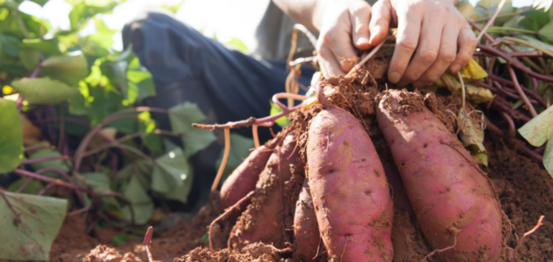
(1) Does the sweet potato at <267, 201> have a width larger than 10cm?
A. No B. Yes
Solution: A.
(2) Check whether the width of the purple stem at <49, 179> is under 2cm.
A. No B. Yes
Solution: B.
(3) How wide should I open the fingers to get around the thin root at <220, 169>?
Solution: 0.6cm
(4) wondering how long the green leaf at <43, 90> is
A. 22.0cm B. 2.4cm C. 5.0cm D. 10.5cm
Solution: D.
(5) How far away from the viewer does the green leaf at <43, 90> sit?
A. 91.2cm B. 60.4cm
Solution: B.
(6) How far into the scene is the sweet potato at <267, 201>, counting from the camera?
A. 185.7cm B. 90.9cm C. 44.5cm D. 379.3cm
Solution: C.
